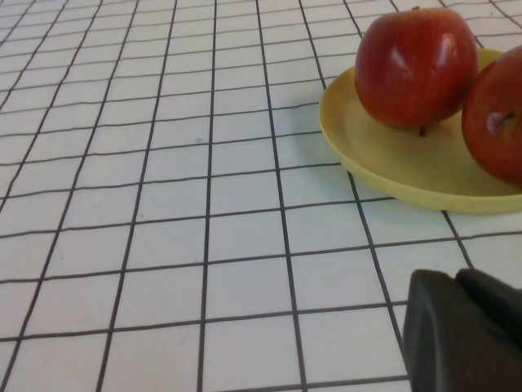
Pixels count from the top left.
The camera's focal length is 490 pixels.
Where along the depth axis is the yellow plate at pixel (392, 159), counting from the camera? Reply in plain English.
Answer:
I'd say 332 mm.
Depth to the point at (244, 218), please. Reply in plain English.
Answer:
About 311 mm.
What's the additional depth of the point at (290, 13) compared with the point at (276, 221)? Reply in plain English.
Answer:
Around 230 mm, I think.
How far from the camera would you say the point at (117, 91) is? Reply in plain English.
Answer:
I'd say 452 mm.
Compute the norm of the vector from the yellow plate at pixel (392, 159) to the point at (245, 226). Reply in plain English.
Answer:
~111 mm
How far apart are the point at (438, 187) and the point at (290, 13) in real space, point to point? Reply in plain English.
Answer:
They're about 309 mm apart.
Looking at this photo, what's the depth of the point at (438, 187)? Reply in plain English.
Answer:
Roughly 308 mm.
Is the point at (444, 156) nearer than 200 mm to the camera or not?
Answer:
no
